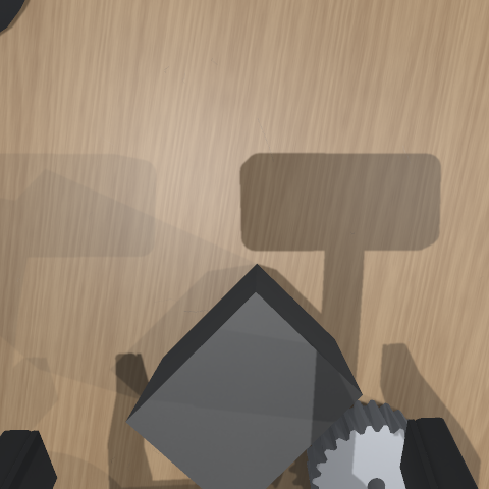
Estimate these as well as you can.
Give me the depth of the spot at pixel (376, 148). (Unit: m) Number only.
0.175
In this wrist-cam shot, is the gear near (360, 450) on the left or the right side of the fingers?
right
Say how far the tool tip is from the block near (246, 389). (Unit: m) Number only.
0.017
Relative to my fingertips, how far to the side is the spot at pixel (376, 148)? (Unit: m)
right by 0.052
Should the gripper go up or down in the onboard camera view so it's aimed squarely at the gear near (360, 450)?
down
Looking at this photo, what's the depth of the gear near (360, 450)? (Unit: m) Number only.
0.167
